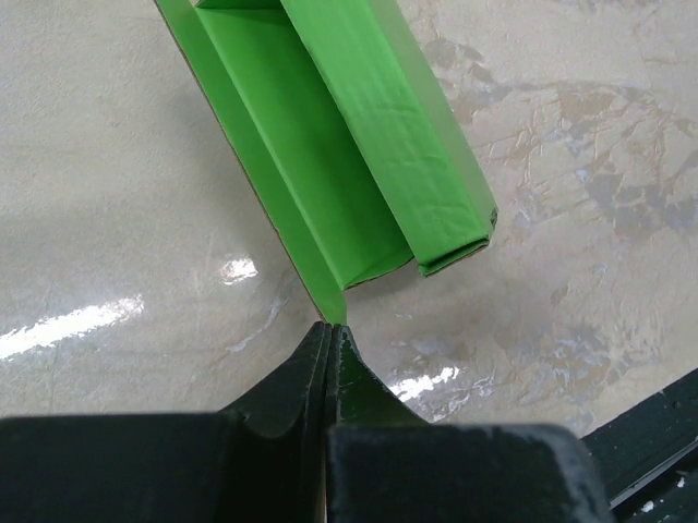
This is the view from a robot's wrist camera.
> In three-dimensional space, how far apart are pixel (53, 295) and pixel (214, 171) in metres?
0.080
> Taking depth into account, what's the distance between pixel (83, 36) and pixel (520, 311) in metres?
0.238
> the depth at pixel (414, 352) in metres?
0.195
